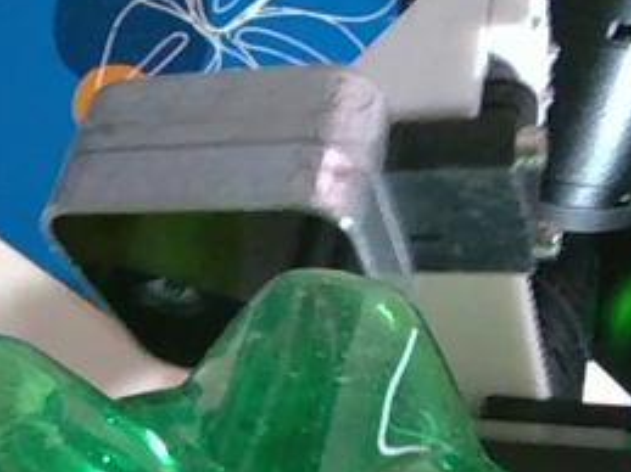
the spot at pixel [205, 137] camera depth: 11.9 cm
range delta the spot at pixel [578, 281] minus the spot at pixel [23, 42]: -43.7 cm
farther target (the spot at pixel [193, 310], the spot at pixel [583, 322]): the spot at pixel [583, 322]
